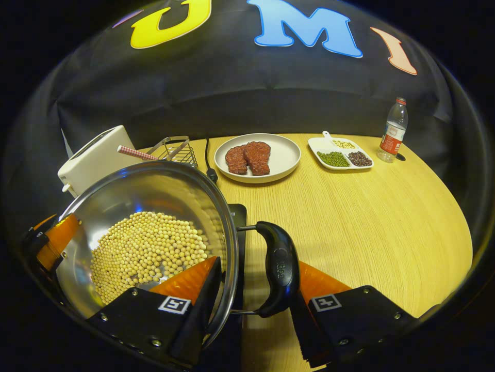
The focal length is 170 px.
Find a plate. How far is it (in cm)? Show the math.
Pixel: (286, 153)
Edge pixels: (214, 158), (300, 158)
Size in pixels = 300 - 214 = 86 px
Actual size ~ 20.0 cm
Distance = focal length * actual size / size in pixels = 170 * 20.0 / 86 = 39.5 cm
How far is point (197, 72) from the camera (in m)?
0.33
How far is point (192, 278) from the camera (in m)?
0.09
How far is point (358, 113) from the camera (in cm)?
40.1
